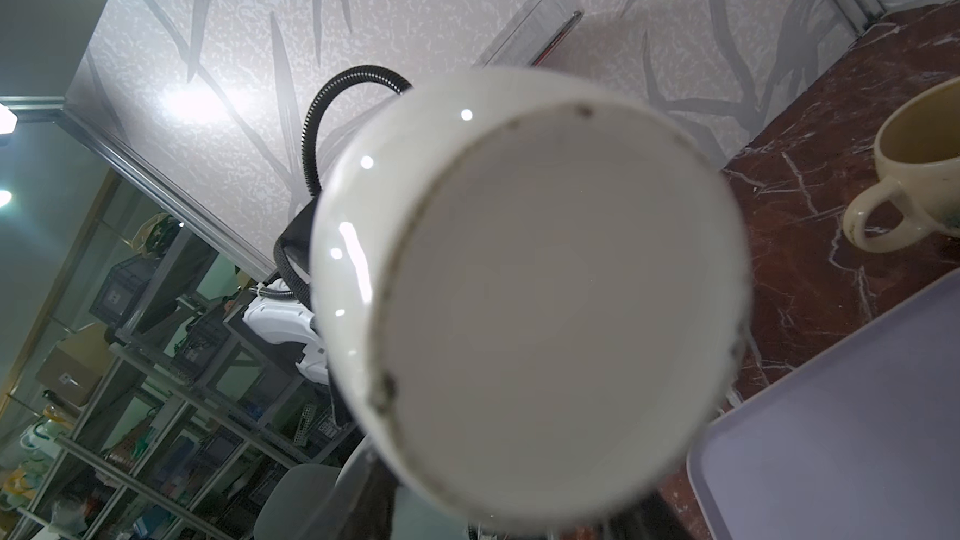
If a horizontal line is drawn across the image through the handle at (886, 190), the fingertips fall below it.
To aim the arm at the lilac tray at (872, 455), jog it 25.7 cm right and 14.7 cm down.
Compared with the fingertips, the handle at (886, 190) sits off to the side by 29.8 cm right.
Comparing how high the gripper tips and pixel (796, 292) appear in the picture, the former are lower.
